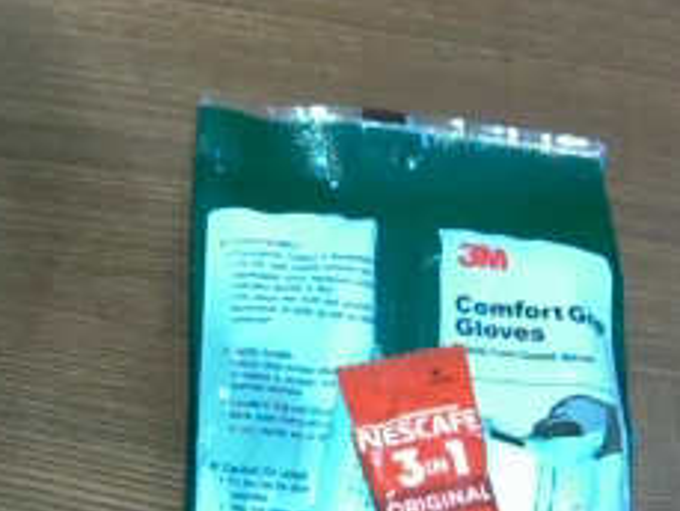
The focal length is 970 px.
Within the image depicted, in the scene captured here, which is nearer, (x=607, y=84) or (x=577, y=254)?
(x=577, y=254)

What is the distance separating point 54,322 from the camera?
275 mm

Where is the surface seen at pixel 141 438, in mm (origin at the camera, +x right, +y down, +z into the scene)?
(-57, 52, 270)

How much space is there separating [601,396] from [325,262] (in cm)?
8.9

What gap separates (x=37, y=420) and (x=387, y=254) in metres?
0.115

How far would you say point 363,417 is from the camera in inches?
9.39

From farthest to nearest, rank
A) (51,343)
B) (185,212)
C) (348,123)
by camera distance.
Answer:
(348,123) → (185,212) → (51,343)

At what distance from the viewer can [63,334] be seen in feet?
0.901

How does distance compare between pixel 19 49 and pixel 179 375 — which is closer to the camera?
pixel 179 375

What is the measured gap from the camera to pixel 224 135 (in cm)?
31.3

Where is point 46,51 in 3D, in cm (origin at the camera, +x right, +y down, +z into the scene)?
(-9.6, -6.7, 30.9)

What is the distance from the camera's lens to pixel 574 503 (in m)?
0.281

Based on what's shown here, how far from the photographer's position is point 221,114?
317 millimetres

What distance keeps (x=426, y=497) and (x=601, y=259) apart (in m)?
0.122

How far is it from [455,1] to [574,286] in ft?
0.383

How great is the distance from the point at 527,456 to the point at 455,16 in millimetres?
161

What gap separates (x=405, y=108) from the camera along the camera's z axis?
0.339 m

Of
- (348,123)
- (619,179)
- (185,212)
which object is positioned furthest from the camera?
(619,179)

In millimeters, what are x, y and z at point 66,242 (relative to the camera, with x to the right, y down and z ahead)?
(-83, -4, 286)

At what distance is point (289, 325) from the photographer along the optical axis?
28.1 cm

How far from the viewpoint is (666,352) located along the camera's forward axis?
33.1cm

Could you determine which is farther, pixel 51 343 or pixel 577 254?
pixel 577 254

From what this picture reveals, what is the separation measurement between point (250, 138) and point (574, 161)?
0.364ft
